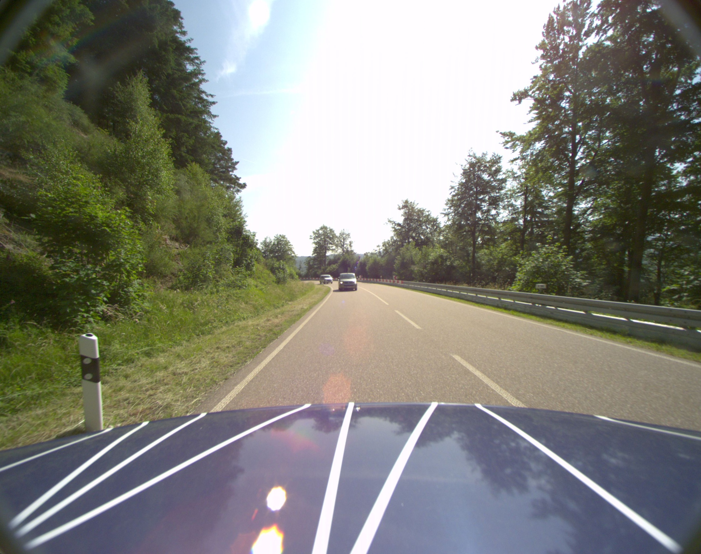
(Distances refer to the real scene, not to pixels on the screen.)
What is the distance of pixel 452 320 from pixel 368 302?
23.0 ft

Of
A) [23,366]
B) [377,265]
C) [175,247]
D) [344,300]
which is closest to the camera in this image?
[23,366]

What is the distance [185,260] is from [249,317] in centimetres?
449

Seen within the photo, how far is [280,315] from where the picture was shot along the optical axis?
34.5ft

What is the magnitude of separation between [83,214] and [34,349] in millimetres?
3072

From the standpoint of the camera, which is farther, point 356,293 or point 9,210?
point 356,293

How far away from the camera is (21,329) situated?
15.4 feet

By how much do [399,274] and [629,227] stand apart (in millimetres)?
23452

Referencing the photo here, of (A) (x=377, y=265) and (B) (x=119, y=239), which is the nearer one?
(B) (x=119, y=239)

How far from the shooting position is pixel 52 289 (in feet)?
19.9

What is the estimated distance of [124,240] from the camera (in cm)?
649

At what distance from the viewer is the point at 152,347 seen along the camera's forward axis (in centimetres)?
590

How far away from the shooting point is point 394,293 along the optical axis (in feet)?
67.2

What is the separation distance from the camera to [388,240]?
69.8 metres

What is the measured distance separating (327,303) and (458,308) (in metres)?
7.67

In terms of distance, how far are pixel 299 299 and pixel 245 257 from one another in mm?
4975

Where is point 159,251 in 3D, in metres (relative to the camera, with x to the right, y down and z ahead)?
(-7.47, -1.09, 9.57)

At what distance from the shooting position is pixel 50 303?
19.1 feet

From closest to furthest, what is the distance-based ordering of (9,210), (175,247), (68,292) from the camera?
1. (68,292)
2. (9,210)
3. (175,247)

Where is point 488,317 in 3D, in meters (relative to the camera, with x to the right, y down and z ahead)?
(5.03, 1.38, 9.10)

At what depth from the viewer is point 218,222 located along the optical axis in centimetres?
1547

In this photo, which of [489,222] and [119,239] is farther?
[489,222]

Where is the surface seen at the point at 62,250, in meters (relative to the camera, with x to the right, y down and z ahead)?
(-6.49, -0.66, 5.52)
